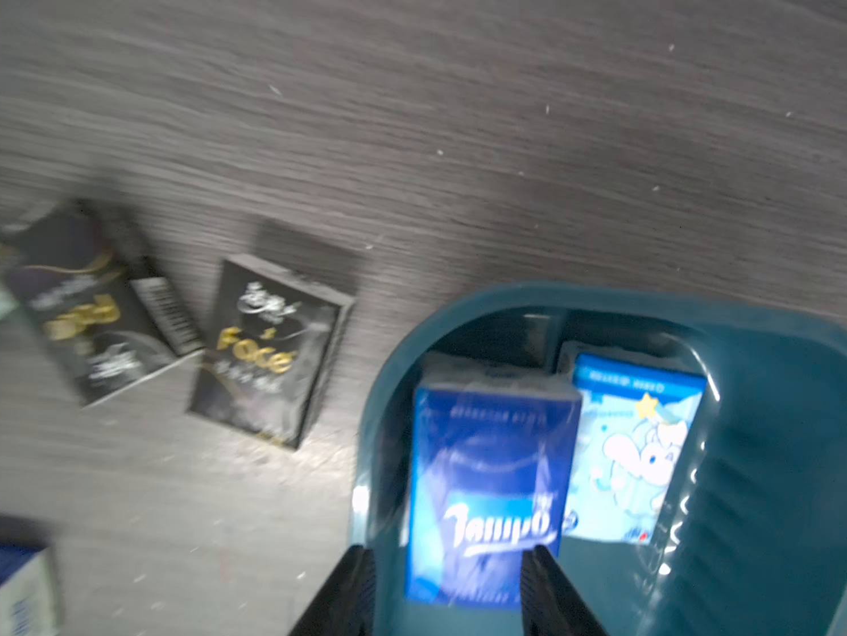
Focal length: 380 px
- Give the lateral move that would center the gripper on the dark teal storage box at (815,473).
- 4.9 inches to the right.
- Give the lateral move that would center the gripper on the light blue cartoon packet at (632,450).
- 2.6 inches to the right.
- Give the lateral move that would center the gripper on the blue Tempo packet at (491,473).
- 0.4 inches to the right.
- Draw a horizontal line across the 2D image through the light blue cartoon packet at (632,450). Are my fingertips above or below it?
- Below.
